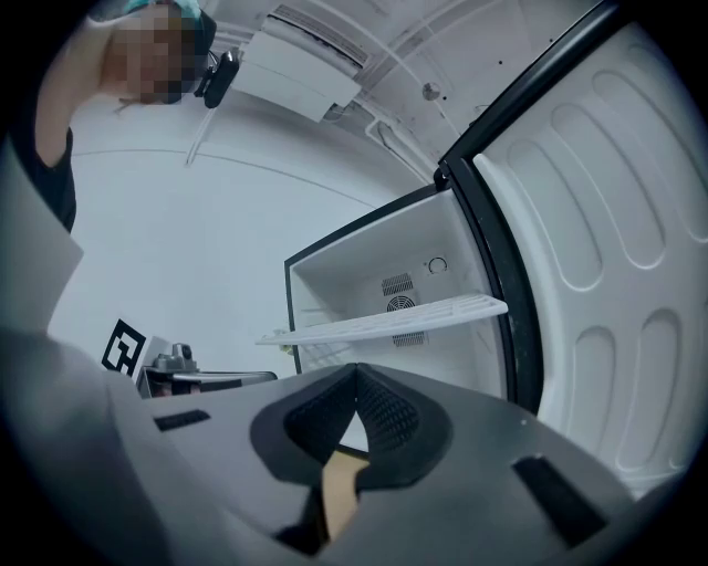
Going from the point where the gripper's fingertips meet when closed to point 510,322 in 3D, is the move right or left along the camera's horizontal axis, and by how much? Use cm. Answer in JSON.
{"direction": "right", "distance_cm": 15.2}

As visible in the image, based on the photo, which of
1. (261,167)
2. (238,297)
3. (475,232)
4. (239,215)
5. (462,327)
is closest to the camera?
(475,232)

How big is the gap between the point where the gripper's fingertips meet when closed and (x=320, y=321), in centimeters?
33.7

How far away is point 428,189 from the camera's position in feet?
0.76

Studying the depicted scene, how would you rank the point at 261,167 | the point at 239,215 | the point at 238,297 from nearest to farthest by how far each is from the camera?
the point at 238,297, the point at 239,215, the point at 261,167

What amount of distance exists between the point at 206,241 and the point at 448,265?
40.46 inches

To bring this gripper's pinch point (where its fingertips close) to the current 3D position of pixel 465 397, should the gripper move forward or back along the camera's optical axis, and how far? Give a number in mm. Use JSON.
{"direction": "back", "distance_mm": 49}

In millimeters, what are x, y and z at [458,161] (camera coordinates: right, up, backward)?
(117, 143, -152)

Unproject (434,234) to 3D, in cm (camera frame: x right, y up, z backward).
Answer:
(16.2, 10.6, -33.3)

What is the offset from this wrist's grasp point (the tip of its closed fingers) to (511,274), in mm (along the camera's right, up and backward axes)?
(148, 62, -16)

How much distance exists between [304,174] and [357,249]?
125.0 cm

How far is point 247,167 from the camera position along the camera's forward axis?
0.87 m

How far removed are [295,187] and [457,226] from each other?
124.8 centimetres

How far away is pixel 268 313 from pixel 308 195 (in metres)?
0.91

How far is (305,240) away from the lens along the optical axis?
1039 mm

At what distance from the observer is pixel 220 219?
0.71 m

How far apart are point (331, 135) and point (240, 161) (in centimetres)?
132.6

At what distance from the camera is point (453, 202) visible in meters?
0.21

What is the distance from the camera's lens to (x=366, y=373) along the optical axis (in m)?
0.09

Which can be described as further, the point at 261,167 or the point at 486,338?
the point at 261,167

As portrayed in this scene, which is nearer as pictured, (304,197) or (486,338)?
(486,338)

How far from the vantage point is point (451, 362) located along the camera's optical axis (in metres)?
0.37

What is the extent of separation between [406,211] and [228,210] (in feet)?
3.24

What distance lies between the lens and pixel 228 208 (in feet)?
2.46

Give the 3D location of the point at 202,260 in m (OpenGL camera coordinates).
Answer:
(-0.740, 0.113, -0.621)

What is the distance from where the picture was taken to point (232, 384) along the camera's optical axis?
0.13 m

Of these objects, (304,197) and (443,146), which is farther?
(443,146)
